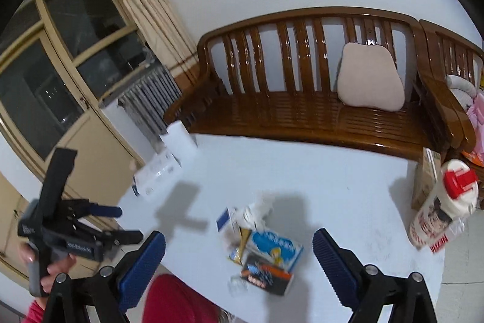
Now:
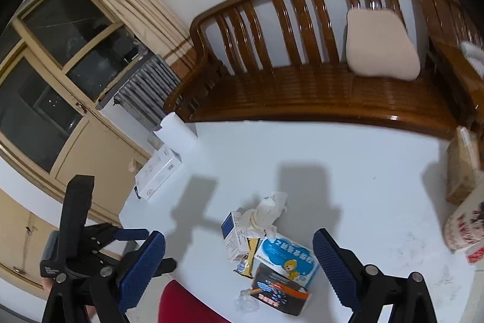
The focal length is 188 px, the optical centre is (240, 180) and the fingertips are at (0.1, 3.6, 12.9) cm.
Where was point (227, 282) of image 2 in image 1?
[218, 269]
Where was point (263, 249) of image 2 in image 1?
[253, 240]
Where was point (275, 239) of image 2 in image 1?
[263, 232]
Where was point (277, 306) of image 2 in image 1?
[264, 286]
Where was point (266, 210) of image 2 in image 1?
[257, 208]
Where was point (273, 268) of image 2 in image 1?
[261, 255]
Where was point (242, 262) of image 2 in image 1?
[234, 250]
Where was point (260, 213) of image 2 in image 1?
[252, 210]
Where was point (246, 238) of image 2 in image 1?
[239, 228]
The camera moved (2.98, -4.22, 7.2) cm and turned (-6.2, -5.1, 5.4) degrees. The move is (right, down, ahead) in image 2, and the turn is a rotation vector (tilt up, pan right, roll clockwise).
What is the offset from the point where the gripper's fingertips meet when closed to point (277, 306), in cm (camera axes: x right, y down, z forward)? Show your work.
Same point in image 1: (264, 286)
Lens distortion: too large to triangulate
Estimated depth ≈ 24.0 cm
Right of the camera ≈ 5.6 cm
Down from the camera ≈ 19.5 cm
From the fingertips = (right, down, depth) - fingertips = (5.6, 19.5, 24.0) - (0.1, 3.6, 12.9) = (5.5, 15.9, 11.1) cm
Is that point where the fingertips would close? no
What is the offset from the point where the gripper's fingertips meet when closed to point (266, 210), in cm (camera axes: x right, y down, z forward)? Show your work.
Same point in image 1: (257, 208)
Lens distortion: small
Corrected for the turn = (257, 208) rotated by (6.2, 5.1, -5.4) degrees = (275, 185)
Parallax in y = 185 - 210 = -25 px
Pixels from centre = 185 - 180 = 5 px
Depth = (focal length * move down - pixels from centre * move ahead) / parallax = (188 * (-4.22) - 5 * 7.2) / (-25) = (-793.36 - 36) / (-25) = -829.36 / (-25) = 33.2 cm
Right of the camera ≈ 4.6 cm
Down from the camera ≈ 5.5 cm
From the fingertips = (right, down, depth) - fingertips = (4.6, 5.5, 33.2) - (0.1, 3.6, 12.9) = (4.5, 1.9, 20.3) cm
Is that point where the fingertips would close? no
